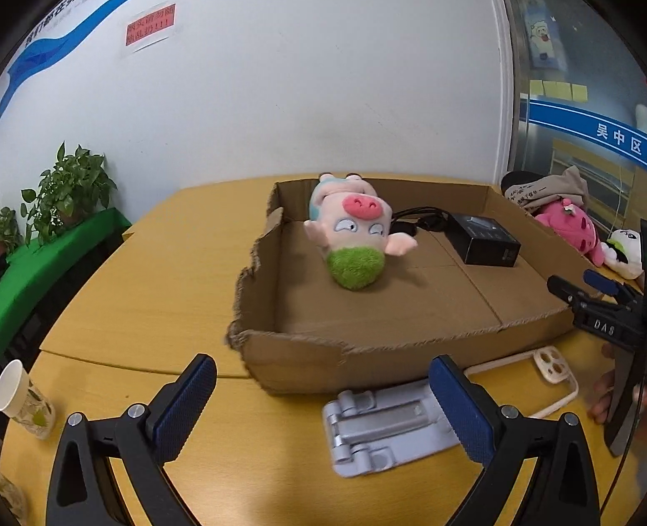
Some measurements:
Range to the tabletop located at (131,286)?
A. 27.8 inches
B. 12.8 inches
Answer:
B
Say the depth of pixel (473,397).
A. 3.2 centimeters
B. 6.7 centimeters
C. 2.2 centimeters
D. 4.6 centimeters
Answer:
B
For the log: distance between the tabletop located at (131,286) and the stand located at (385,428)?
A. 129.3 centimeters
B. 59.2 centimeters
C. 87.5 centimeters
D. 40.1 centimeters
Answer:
D
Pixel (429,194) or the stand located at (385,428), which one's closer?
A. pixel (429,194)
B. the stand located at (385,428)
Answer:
B
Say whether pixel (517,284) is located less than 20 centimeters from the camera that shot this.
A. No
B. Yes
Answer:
A
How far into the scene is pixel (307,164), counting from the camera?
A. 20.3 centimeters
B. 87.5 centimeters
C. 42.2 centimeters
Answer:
B
